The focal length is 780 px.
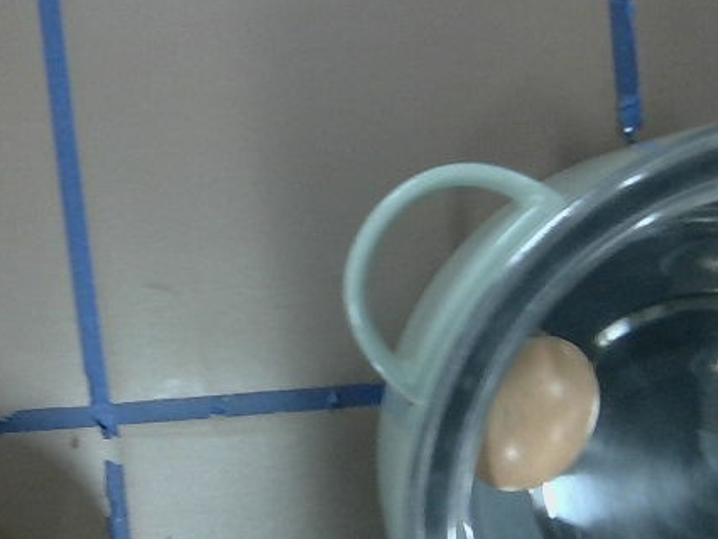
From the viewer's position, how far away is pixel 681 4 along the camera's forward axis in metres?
0.339

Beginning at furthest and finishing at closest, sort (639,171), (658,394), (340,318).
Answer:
(340,318) → (658,394) → (639,171)

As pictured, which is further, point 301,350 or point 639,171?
point 301,350

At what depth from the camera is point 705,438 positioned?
0.302 m

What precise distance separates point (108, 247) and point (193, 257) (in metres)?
0.038

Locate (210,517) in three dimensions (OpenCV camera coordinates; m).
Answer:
(-0.067, 0.112, 0.345)

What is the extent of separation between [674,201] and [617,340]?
0.095m

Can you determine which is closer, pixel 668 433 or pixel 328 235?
pixel 668 433

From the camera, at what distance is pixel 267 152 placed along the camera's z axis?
0.344 m

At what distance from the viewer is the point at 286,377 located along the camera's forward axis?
0.344m

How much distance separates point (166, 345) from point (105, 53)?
0.430ft

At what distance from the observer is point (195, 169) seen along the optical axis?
0.344 meters

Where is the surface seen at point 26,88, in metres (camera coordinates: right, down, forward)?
(-0.147, -0.080, 0.345)

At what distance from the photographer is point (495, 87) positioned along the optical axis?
34.1cm

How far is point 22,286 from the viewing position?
0.346 meters

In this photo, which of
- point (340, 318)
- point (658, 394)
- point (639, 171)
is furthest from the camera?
point (340, 318)

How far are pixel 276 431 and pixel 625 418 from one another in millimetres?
146

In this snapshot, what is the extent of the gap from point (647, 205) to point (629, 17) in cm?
15.9

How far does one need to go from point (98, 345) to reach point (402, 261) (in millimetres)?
141

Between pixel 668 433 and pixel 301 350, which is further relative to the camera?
pixel 301 350

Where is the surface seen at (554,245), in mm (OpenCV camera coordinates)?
(52, -6, 212)

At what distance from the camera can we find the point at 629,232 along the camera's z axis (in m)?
0.216

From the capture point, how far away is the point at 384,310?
1.125 ft
